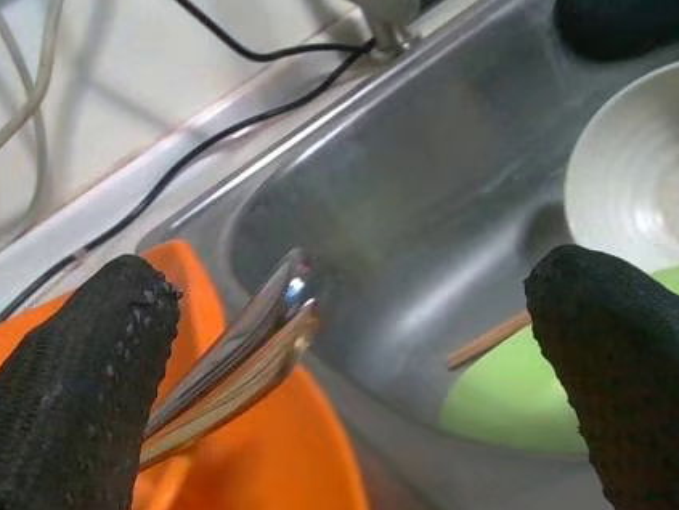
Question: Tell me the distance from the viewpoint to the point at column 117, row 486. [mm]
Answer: Around 76 mm

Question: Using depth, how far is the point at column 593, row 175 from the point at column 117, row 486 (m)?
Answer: Around 0.430 m

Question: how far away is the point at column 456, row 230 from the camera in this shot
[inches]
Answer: Around 19.8 in

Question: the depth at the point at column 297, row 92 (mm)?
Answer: Around 526 mm

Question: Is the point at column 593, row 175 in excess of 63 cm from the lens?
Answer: No

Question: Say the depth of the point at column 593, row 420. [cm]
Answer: Around 8.7 cm

